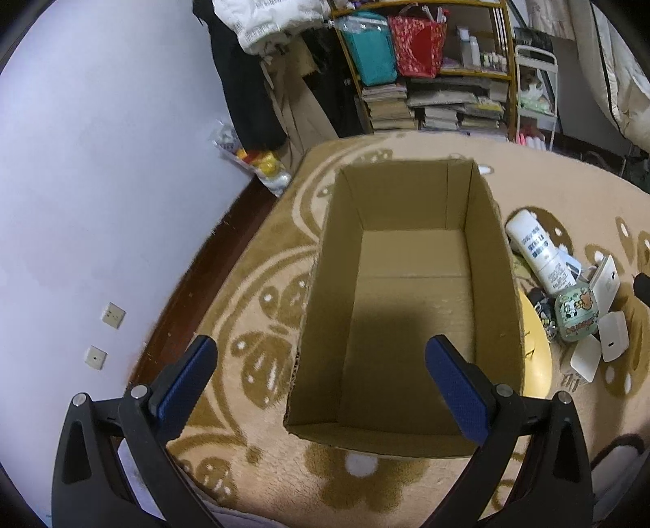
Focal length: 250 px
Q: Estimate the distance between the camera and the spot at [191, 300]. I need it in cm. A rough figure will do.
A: 106
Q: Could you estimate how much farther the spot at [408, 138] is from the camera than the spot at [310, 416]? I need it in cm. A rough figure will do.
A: 29
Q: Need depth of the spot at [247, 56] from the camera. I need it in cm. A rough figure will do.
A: 67
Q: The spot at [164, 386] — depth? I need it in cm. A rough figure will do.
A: 6
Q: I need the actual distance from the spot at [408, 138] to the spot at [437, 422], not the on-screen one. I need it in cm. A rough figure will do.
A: 50
